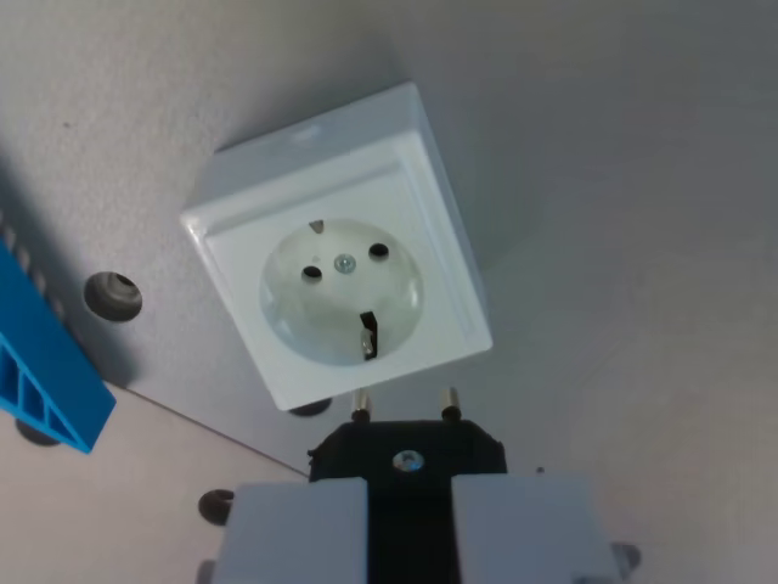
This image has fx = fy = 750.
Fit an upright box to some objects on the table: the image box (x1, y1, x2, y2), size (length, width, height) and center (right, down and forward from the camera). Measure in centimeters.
white power socket: [181, 84, 492, 410]; [6.0, 5.9, 5.0]; [-1.0, -1.4, 20.0] cm

